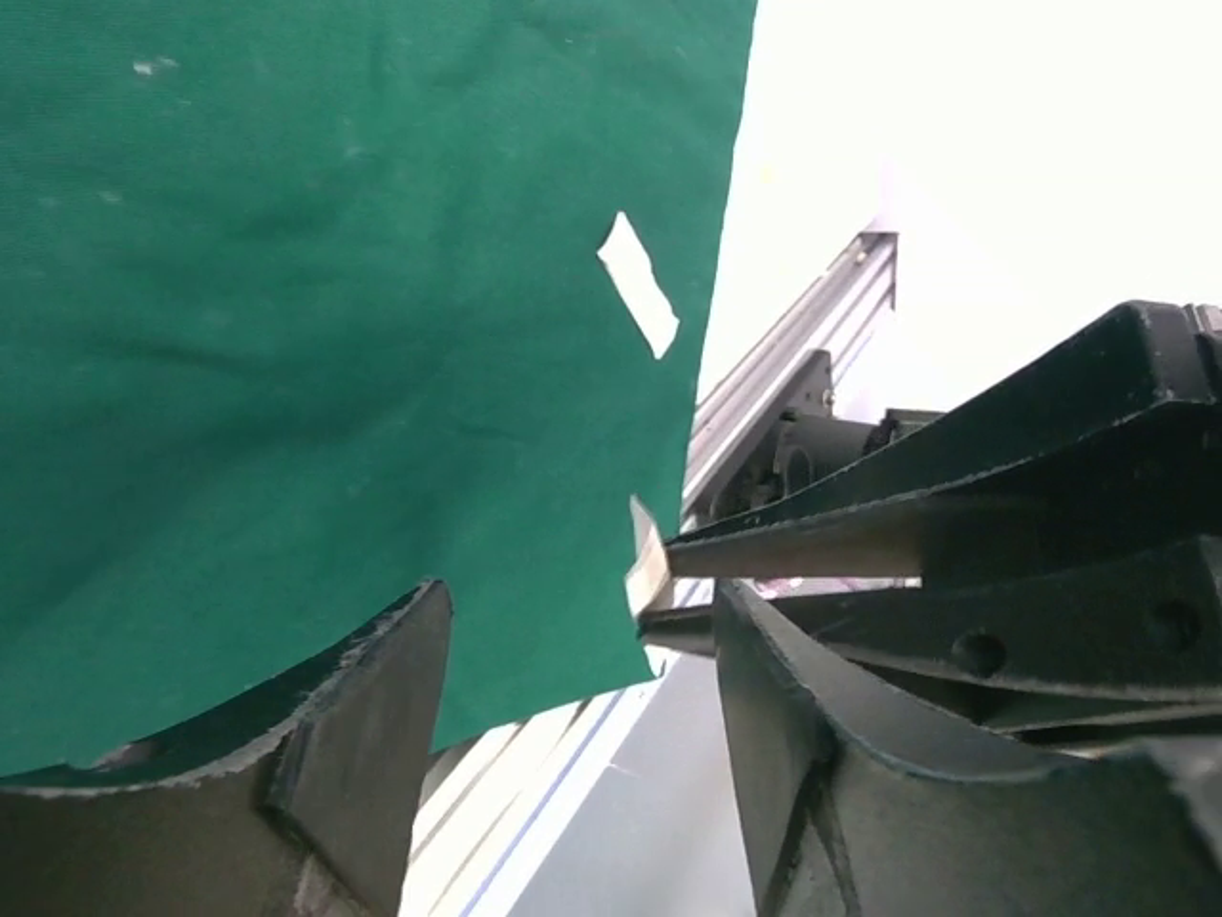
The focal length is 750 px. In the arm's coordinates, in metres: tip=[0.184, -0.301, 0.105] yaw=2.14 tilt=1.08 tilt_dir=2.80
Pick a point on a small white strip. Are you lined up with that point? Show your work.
Small white strip: at (625, 258)
Where the gripper would land if it went straight down: (296, 500)
Gap right in the picture: about 0.159 m
Gap up in the picture: about 0.062 m
Picture right, in the arm's axes = (cos(yaw), sin(yaw)) = (cos(2.14), sin(2.14)) = (-0.539, 0.842)
Picture up, in the arm's axes = (-sin(yaw), cos(yaw)) = (-0.842, -0.539)
Move = gap right * picture right + gap up * picture up = 0.159 * (-0.539, 0.842) + 0.062 * (-0.842, -0.539) = (-0.138, 0.100) m
New position = tip + move = (0.184, -0.301) + (-0.138, 0.100) = (0.046, -0.201) m
Length of the move = sqrt((-0.138)^2 + 0.100^2) = 0.170 m
Lined up (within 0.02 m)? 0.170 >= 0.02, so no
